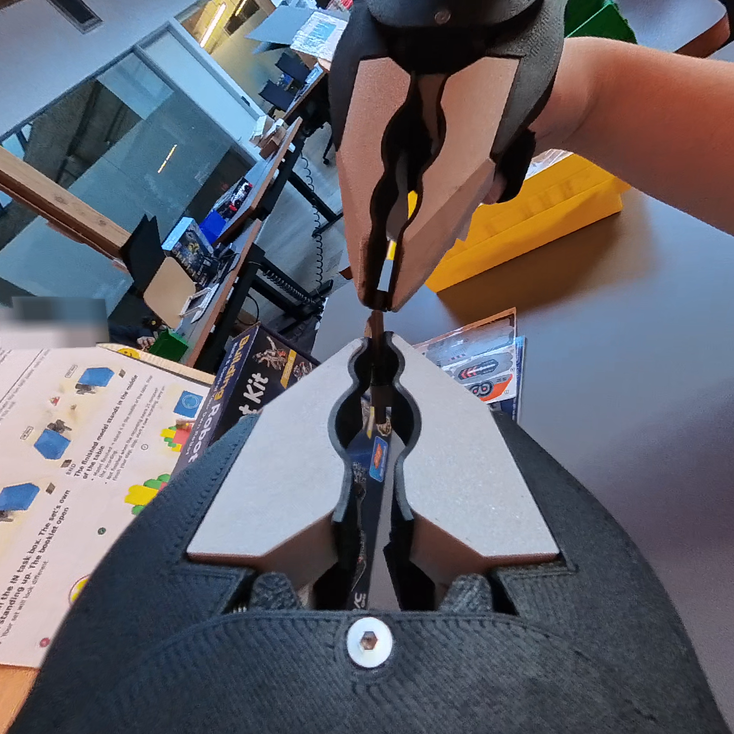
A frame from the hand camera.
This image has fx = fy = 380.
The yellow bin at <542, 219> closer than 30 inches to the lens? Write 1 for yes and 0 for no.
1
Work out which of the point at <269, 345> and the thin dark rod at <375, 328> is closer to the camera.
The thin dark rod at <375, 328> is closer to the camera.
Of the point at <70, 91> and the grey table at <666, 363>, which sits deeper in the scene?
The point at <70, 91>, by depth.
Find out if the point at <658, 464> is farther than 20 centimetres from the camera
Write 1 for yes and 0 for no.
1
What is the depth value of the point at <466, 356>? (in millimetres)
It's about 486 millimetres away.
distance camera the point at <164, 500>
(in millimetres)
That's 75 millimetres.
